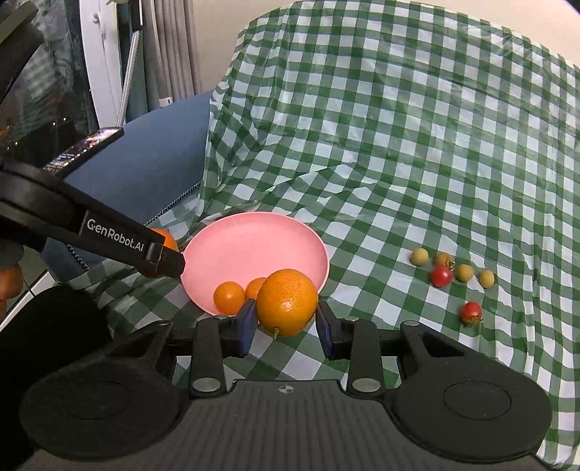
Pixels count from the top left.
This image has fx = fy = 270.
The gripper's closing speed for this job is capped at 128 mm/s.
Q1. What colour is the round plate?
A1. Pink

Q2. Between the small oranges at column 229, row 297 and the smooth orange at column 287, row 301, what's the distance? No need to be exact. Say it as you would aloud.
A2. one hundred ninety millimetres

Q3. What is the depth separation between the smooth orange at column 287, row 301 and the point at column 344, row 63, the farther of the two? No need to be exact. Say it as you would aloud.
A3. four hundred millimetres

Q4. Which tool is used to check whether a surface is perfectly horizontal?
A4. A spirit level

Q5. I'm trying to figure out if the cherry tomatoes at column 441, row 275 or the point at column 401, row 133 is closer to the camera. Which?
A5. the cherry tomatoes at column 441, row 275

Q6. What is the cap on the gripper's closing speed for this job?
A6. The closing speed is capped at 128 mm/s.

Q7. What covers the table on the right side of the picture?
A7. It is a checked tablecloth.

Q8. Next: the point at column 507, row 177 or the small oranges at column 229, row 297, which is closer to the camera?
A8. the small oranges at column 229, row 297

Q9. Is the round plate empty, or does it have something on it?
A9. The plate has some round orange fruit on it.

